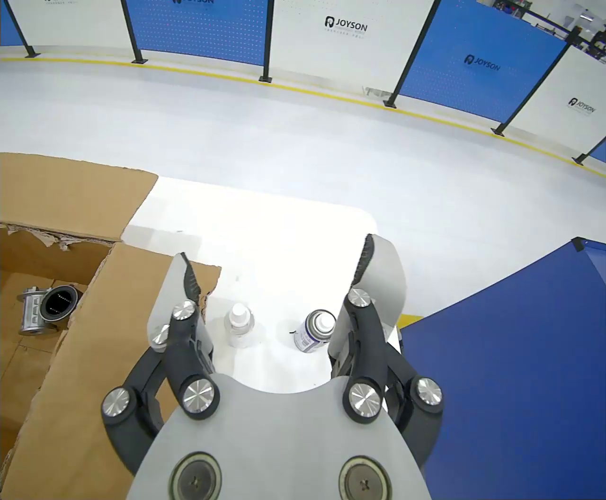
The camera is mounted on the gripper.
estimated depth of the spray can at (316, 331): 0.297 meters
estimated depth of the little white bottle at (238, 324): 0.364 meters
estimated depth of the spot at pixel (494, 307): 0.611 meters
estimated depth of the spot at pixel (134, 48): 2.247 meters
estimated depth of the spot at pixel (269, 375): 0.348 meters
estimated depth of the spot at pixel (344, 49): 2.171 meters
